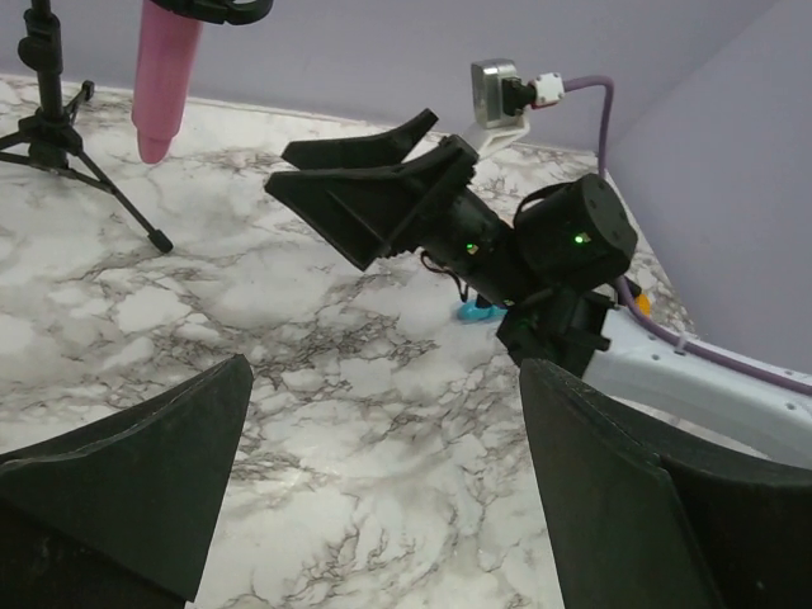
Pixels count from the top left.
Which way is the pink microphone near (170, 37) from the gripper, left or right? left
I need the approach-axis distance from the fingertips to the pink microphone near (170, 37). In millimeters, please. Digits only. 227
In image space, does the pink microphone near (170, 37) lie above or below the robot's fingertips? above
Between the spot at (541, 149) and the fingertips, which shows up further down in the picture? the fingertips
